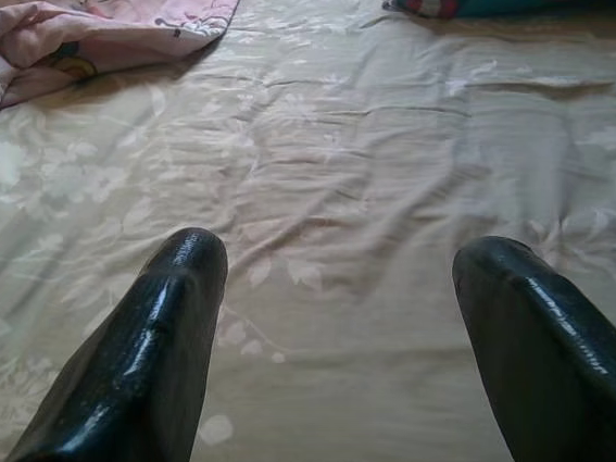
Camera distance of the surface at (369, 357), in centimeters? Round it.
34 centimeters
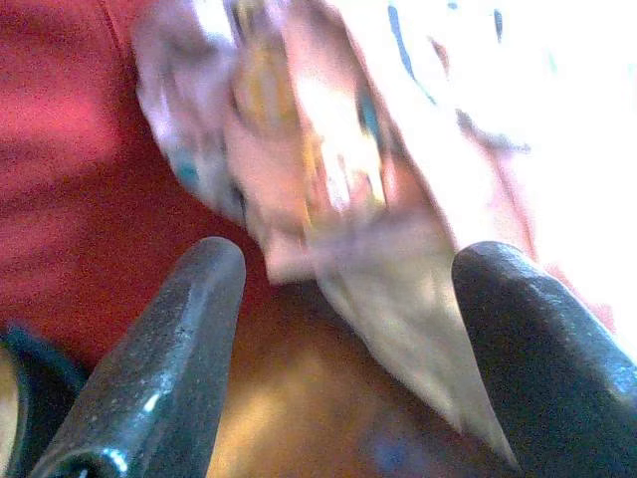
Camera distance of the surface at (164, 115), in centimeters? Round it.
34 centimeters
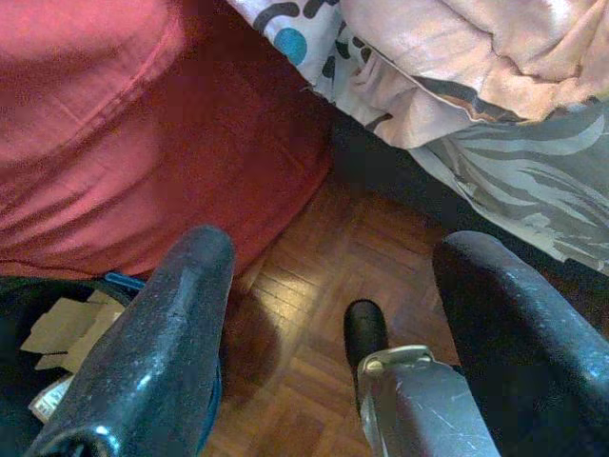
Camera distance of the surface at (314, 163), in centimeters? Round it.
64 centimeters
